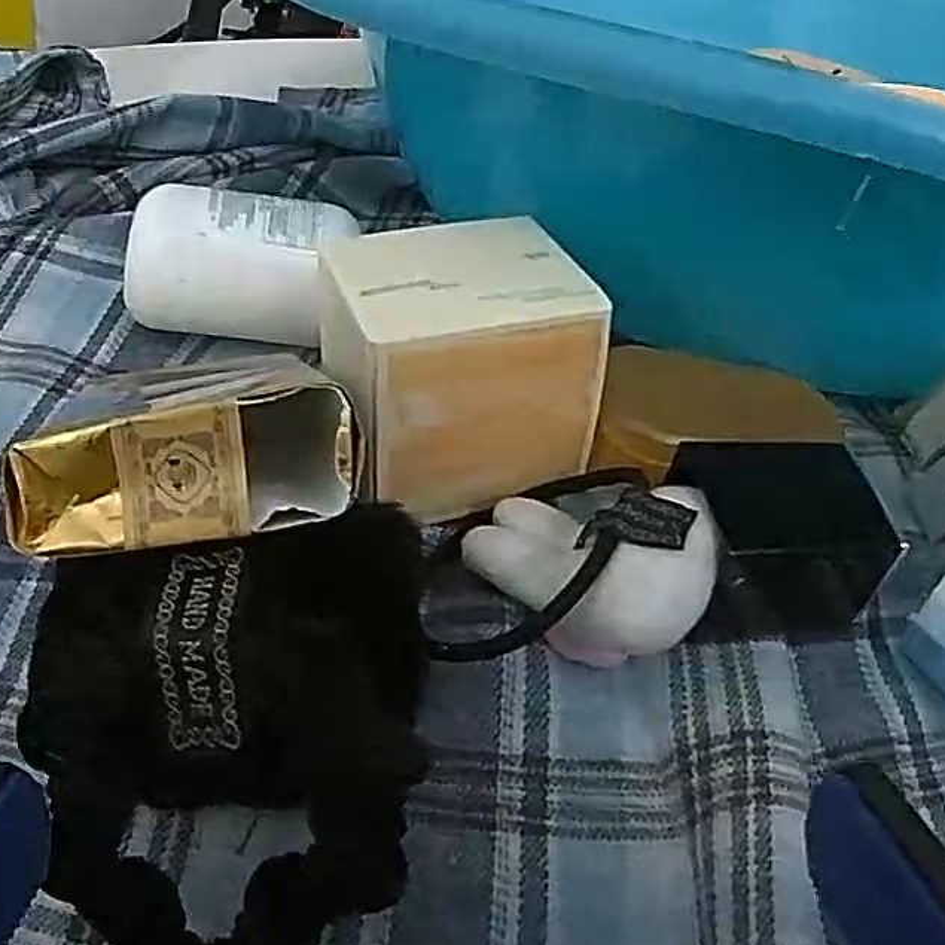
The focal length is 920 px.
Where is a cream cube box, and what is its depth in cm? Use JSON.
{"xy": [469, 363], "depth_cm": 17.3}
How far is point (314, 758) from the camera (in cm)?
12.4
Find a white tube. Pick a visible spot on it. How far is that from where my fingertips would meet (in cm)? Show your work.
Where the fingertips would meet: at (427, 741), depth ≈ 13.1 cm
White tube: at (231, 259), depth ≈ 21.8 cm
Forward = object depth − fingertip depth = 21.8 − 13.1 = 8.7 cm
Right of the fingertips ≈ -4.9 cm
Down from the fingertips ≈ -9.5 cm
Distance = √(forward² + right² + down²) = √(8.7² + (-4.9)² + (-9.5)²) = 13.8 cm
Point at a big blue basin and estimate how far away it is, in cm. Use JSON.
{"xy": [759, 155], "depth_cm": 16.9}
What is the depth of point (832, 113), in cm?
13.5
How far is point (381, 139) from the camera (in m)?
0.317
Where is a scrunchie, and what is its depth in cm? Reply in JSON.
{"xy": [238, 691], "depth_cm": 12.7}
